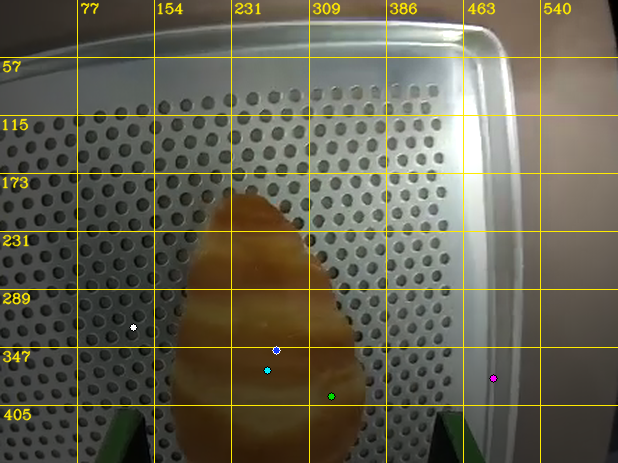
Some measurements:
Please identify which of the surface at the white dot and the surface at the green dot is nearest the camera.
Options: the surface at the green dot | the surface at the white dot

the surface at the green dot

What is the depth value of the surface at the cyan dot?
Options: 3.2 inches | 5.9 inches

5.9 inches

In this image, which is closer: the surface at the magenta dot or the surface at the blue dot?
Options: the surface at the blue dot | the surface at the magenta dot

the surface at the blue dot

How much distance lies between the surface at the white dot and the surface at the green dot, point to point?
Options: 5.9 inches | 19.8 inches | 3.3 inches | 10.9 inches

3.3 inches

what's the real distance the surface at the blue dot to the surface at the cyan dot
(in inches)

0.3 inches

